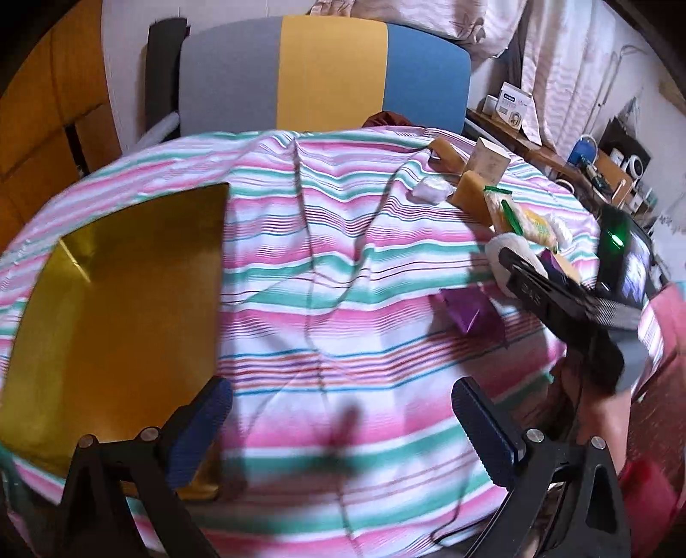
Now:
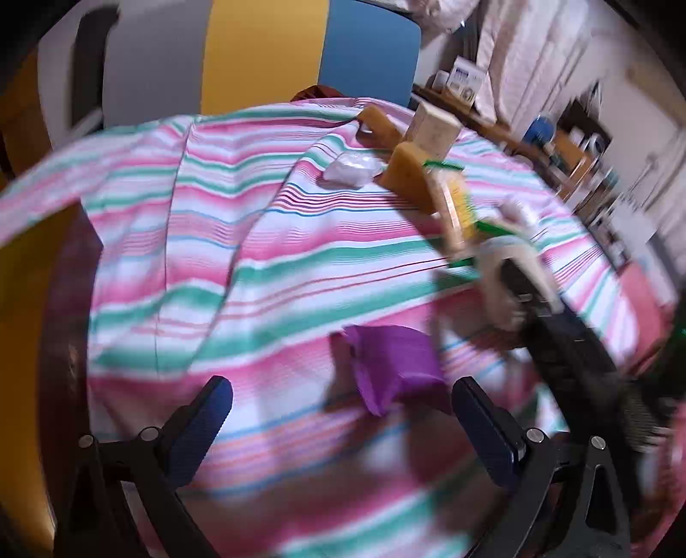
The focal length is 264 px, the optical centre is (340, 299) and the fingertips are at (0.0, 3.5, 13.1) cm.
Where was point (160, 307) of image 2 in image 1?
[314, 267]
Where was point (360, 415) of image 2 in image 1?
[452, 343]
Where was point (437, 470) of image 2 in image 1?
[506, 386]
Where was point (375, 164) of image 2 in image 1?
[448, 186]
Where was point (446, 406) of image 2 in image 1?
[507, 345]
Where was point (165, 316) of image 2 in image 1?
[320, 272]
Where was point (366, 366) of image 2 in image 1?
[457, 310]
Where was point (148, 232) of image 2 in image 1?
[283, 217]
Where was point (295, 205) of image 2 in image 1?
[396, 212]
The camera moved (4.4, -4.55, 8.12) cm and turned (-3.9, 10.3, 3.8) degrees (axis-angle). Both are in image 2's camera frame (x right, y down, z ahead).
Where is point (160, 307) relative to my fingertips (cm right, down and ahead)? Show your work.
Match in image 1: (314, 267)
Lens distortion: too large to triangulate
Estimated depth ≈ 13.5 cm
Right of the camera ≈ -11.2 cm
Down from the camera ≈ 0.5 cm
Offset = (right, down, depth) - fingertips = (-11.2, 0.5, 13.5) - (0.0, 3.5, 13.1) = (-11.2, -3.0, 0.4) cm
Would closing now pinch that exact spot? no
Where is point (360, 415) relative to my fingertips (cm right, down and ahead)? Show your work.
Match in image 1: (452, 343)
Lens distortion: small
Corrected for the turn = (452, 343) rotated by (3.9, -10.3, -3.8) degrees = (401, 317)
Shift in y = 317 - 415 = -98 px
Pixels from centre = 317 - 299 = 18 px
Depth = (focal length × move down - pixels from centre × move ahead) / shift = (264 × (-4.55) - 18 × 8.12) / (-98) = (-1201.2 - 146.16) / (-98) = -1347.36 / (-98) = 13.7 cm
Right of the camera ≈ 1.1 cm
Down from the camera ≈ 6.5 cm
Offset = (right, down, depth) - fingertips = (1.1, 6.5, 13.7) - (0.0, 3.5, 13.1) = (1.1, 3.0, 0.6) cm
Would closing now pinch that exact spot? no
